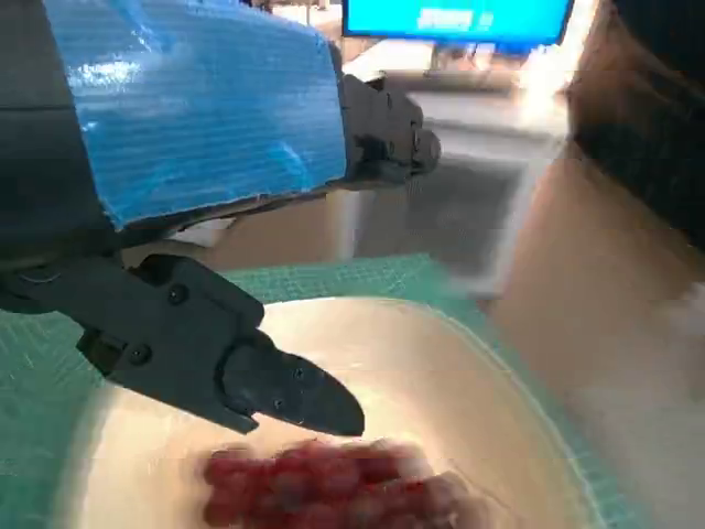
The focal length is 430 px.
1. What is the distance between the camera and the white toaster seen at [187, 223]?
I can't see the white toaster here.
